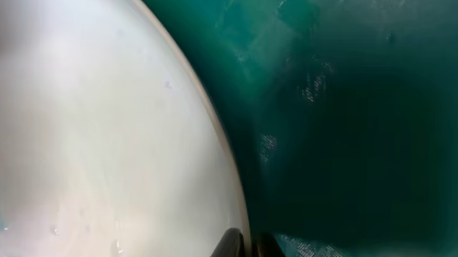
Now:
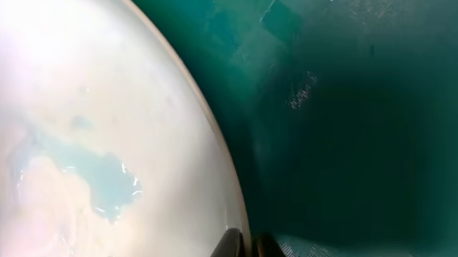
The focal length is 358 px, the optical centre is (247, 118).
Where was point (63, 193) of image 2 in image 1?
[77, 188]
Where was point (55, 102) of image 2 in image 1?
[69, 97]
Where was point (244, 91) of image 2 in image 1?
[259, 84]
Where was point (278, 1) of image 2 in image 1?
out of view
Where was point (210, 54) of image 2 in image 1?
[224, 46]
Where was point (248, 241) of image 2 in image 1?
on the gripper
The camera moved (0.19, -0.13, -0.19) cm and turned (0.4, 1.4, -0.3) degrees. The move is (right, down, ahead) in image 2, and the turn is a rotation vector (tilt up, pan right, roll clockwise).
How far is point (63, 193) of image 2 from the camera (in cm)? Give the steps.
Same point in image 1: (77, 188)
Lens distortion: small
With the camera's turn undone = (77, 188) rotated by (-0.4, -1.4, 0.3) degrees = (66, 191)
Parallax in x = 66 - 63 = 3 px, too small to triangulate
Estimated depth ≈ 12.4 cm
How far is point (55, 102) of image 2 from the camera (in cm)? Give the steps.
Same point in image 1: (69, 97)
Lens distortion: small
With the camera's turn undone = (69, 97) rotated by (-0.4, -1.4, 0.3) degrees = (58, 98)
Parallax in y = 98 - 102 = -4 px, too small to triangulate
Estimated depth ≈ 11.9 cm
